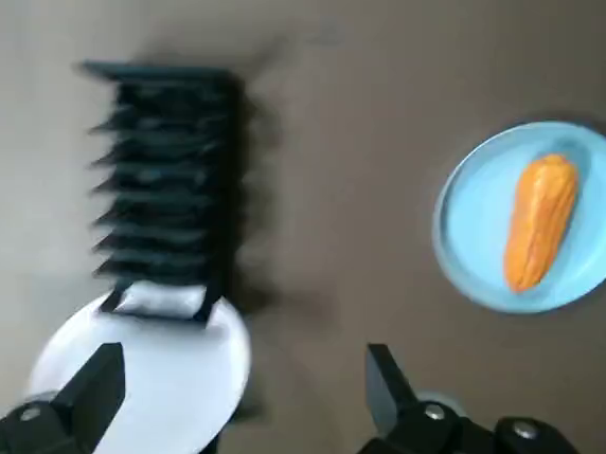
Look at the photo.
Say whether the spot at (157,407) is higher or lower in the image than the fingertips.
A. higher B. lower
B. lower
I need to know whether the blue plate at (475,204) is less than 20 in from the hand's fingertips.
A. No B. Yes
B. Yes
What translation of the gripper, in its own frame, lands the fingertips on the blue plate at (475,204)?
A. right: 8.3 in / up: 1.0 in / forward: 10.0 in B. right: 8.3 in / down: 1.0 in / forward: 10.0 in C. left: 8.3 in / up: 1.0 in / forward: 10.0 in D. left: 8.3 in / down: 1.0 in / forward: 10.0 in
A. right: 8.3 in / up: 1.0 in / forward: 10.0 in
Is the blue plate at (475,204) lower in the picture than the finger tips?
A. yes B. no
B. no
